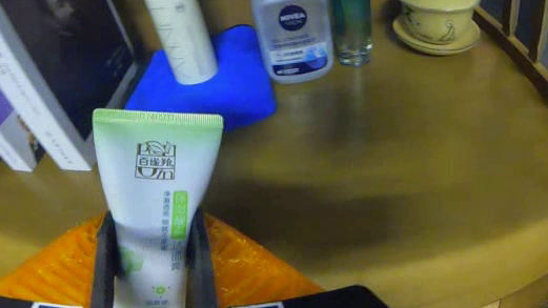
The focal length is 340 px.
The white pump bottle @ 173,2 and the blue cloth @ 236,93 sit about 0.10 m from each other.
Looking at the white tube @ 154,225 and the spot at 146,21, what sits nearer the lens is the white tube @ 154,225.
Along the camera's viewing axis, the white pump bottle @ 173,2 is 0.24 m out.
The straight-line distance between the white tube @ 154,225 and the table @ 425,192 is 0.17 m.
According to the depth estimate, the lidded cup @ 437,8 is 0.25 m from the camera.
